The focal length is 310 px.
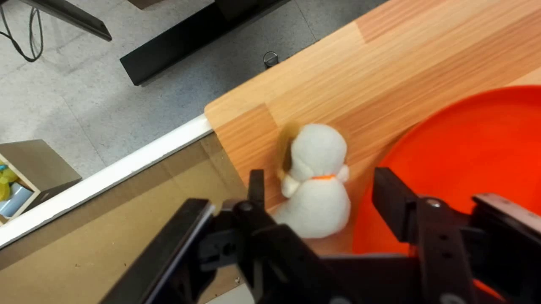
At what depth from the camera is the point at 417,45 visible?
0.181 meters

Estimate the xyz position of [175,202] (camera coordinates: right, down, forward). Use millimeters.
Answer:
(-86, 46, 281)

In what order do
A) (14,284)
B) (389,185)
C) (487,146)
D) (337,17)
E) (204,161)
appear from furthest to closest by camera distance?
(337,17)
(14,284)
(204,161)
(487,146)
(389,185)

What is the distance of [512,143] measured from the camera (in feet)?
0.585

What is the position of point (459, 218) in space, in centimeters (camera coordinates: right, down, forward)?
(7.6, 2.7, 12.4)

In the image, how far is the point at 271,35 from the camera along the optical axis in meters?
0.727

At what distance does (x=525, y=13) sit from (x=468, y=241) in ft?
0.477

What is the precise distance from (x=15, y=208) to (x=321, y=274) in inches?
32.71

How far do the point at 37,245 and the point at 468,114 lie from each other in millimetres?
360

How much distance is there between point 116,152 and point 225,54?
1.204ft

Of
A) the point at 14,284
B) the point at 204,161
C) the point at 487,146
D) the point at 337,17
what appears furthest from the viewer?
the point at 337,17

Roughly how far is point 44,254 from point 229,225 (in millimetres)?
270

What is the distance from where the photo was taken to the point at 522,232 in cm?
10.6

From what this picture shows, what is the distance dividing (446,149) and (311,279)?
146 millimetres

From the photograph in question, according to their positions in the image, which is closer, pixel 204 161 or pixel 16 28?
pixel 204 161

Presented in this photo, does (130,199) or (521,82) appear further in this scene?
(130,199)

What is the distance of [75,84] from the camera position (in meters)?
0.758

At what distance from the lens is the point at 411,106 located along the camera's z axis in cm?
18.7

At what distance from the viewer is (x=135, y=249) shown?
296 mm

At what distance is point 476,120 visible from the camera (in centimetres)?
17.8

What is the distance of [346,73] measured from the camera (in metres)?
0.186

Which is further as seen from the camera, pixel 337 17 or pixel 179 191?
pixel 337 17

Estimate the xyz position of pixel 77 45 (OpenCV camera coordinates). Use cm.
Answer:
(-46.3, -25.7, 74.4)
